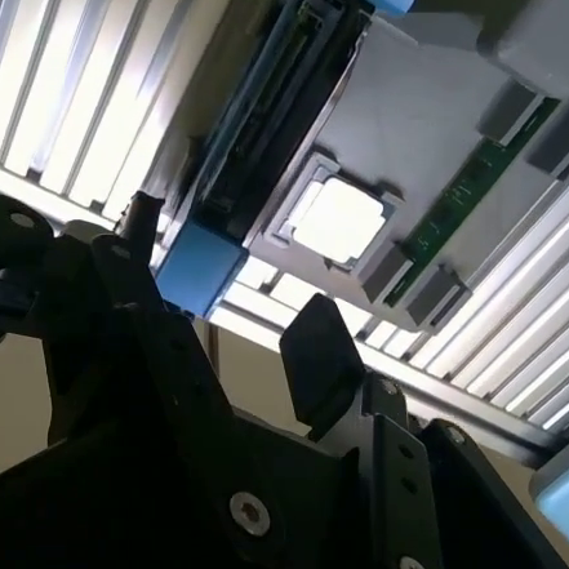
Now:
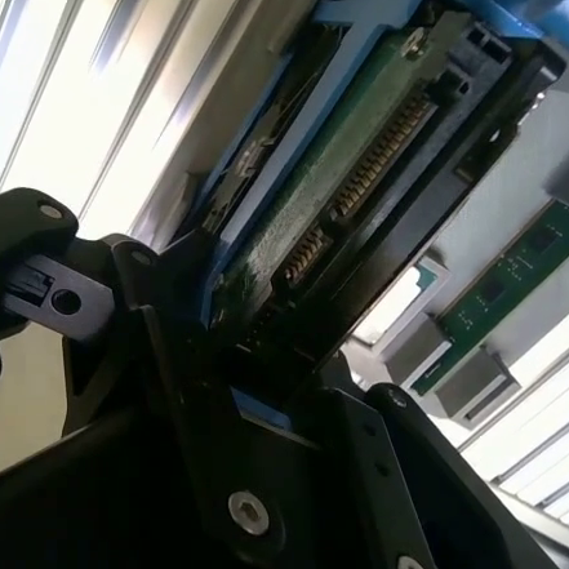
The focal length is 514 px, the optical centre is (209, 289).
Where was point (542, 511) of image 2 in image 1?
[489, 402]
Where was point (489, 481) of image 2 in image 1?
[441, 379]
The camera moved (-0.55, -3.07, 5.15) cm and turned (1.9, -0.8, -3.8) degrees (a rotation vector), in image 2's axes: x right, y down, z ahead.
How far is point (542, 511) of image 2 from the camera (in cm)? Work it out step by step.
In image 1: (489, 402)
Lens distortion: small
With the camera's turn undone = (489, 402) rotated by (-1.9, 0.8, 3.8) degrees = (492, 440)
Parallax in y = 440 - 511 = -71 px
Pixels from centre = 440 - 289 = 151 px
Depth = (focal length * move down - pixels from centre * move ahead) / parallax = (514 * (-3.07) - 151 * 5.15) / (-71) = (-1577.98 - 777.65) / (-71) = -2355.63 / (-71) = 33.2 cm
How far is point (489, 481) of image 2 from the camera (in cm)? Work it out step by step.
In image 1: (441, 379)
Lens distortion: small
With the camera's turn undone = (441, 379) rotated by (-1.9, 0.8, 3.8) degrees = (444, 413)
Parallax in y = 413 - 481 = -68 px
Pixels from centre = 413 - 289 = 124 px
Depth = (focal length * move down - pixels from centre * move ahead) / parallax = (514 * (-3.07) - 124 * 5.15) / (-68) = (-1577.98 - 638.6) / (-68) = -2216.58 / (-68) = 32.6 cm
